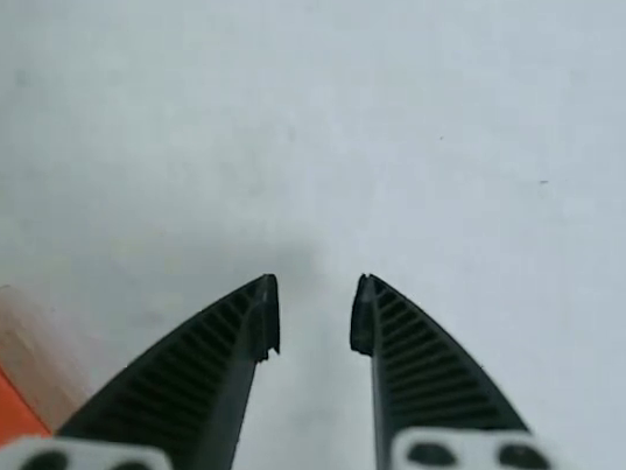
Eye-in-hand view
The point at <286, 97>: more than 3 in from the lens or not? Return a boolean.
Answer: true
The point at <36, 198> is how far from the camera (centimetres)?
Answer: It's 14 cm away.
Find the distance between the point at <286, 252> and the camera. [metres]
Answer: Approximately 0.14 m.
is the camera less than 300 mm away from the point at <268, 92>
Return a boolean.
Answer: true
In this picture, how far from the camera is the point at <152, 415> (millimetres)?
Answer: Roughly 86 mm.
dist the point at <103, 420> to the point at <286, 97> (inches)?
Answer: Best guess: 3 in.
